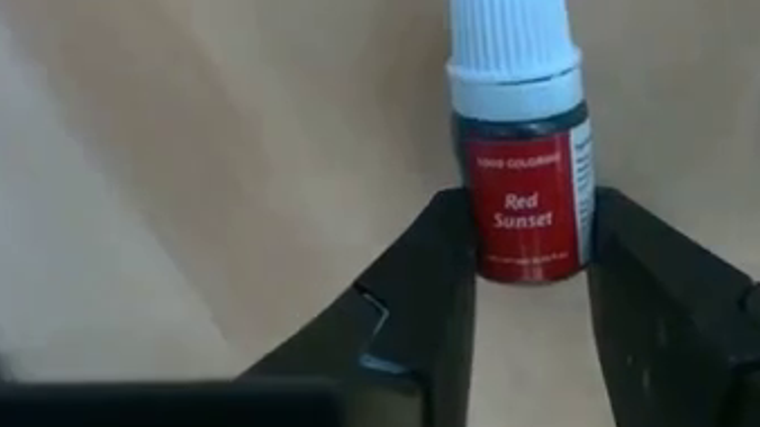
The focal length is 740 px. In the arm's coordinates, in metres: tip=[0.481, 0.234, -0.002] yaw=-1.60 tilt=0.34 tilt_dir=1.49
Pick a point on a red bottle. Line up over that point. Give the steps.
Red bottle: pixel (520, 147)
Spot straight below the gripper: (544, 233)
Offset right in the image ≈ 0.000 m
Offset up in the image ≈ 0.019 m
Image right, in the arm's axes = (cos(yaw), sin(yaw)) = (cos(-1.60), sin(-1.60)) = (-0.029, -1.000)
Image up, in the arm's axes = (-sin(yaw), cos(yaw)) = (1.000, -0.029)
Move = offset right · image right + offset up · image up = 0.000 · (-0.029, -1.000) + 0.019 · (1.000, -0.029) = (0.019, -0.001) m
Goal = tip + move = (0.481, 0.234) + (0.019, -0.001) = (0.500, 0.233) m
Distance to move = √(0.019² + (-0.001)²) = 0.019 m
Lined up to begin with (within 0.02 m)? 0.019 < 0.02, so yes
